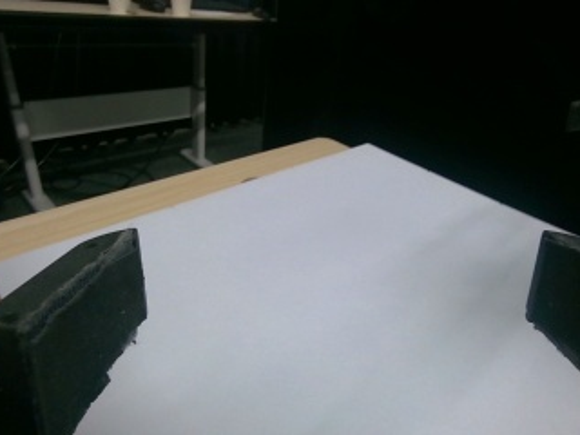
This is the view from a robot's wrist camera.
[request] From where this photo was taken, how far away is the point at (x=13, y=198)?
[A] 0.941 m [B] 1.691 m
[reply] B
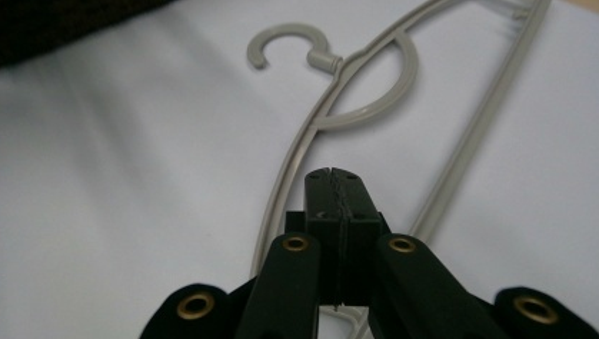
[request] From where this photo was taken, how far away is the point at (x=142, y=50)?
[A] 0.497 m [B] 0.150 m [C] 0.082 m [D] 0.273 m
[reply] D
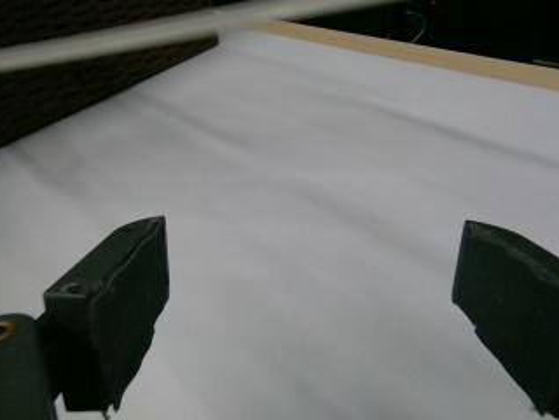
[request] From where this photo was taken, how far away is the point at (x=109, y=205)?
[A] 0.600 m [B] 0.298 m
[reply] B
